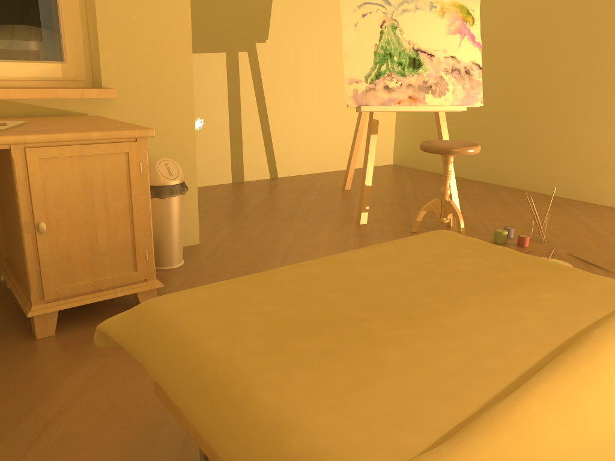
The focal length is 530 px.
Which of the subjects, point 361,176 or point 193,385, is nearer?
point 193,385

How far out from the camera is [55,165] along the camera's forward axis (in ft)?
5.87

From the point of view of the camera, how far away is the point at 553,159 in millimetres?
4370

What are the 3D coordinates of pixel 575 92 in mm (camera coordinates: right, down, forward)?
(2086, -1077, 4143)

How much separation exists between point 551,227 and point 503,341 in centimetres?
270

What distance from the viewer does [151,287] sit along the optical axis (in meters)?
2.09

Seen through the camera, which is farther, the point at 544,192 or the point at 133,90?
the point at 544,192

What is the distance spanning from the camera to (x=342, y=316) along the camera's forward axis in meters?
1.15

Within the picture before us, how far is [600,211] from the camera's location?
3913 mm

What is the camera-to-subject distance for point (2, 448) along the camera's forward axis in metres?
1.34

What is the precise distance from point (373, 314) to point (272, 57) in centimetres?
383

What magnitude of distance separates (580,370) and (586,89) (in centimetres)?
389

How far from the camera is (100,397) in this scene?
5.12 ft

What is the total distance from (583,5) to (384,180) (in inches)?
80.4

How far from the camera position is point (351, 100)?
10.7ft

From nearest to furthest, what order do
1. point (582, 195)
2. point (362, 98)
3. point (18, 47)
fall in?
1. point (18, 47)
2. point (362, 98)
3. point (582, 195)

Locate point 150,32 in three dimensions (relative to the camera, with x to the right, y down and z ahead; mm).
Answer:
(-749, -944, 2541)

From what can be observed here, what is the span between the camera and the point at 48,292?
6.12 ft

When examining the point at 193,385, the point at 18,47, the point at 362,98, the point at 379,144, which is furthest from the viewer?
the point at 379,144

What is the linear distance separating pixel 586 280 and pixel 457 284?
0.35 meters

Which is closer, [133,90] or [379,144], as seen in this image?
[133,90]

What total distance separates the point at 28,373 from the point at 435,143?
2.47m

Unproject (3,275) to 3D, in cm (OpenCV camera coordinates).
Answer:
(-125, 18, 218)
